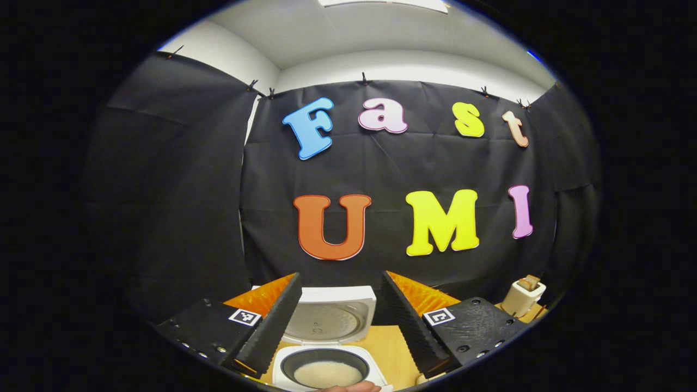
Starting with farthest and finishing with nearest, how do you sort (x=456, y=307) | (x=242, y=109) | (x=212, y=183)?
(x=242, y=109) > (x=212, y=183) > (x=456, y=307)

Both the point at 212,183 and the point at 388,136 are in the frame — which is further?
the point at 388,136

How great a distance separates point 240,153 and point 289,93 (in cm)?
51.6

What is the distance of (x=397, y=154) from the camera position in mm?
736

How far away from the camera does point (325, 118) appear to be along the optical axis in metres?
0.782

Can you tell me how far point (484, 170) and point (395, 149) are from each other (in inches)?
18.76

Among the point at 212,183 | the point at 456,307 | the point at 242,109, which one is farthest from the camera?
the point at 242,109

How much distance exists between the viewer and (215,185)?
0.587m

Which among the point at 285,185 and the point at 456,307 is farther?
the point at 285,185

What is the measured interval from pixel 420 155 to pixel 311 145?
0.508 metres

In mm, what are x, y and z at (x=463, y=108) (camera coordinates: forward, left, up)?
(694, -654, 582)

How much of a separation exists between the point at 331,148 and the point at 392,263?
638 mm

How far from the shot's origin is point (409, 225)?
2.244 ft

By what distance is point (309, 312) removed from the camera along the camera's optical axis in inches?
9.80

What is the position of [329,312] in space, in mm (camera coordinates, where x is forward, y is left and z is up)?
(256, 34, -241)

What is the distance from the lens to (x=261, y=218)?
713mm

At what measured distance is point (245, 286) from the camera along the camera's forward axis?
62.2cm

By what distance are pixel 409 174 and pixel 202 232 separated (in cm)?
92.6

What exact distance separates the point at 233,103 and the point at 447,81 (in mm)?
1330

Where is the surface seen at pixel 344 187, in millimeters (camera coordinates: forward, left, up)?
(747, 15, 56)

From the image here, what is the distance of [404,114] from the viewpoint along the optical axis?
0.748 m

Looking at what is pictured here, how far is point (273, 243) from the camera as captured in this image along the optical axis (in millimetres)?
697

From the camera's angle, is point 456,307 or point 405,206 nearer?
point 456,307
